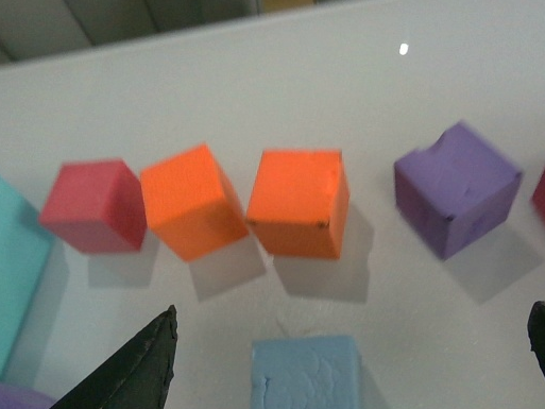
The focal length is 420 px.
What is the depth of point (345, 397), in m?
0.223
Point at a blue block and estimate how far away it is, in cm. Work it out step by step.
Position in the image: (305, 402)
Endpoints: (252, 396), (359, 396)
Apparent size = 359 - 252 = 107 px
Actual size ~ 5.9 cm
Depth = focal length * actual size / apparent size = 420 * 5.9 / 107 = 23.2 cm
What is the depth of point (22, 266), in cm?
36.9
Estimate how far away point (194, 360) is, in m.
0.321
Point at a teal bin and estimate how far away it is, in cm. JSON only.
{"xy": [5, 245], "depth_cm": 35.3}
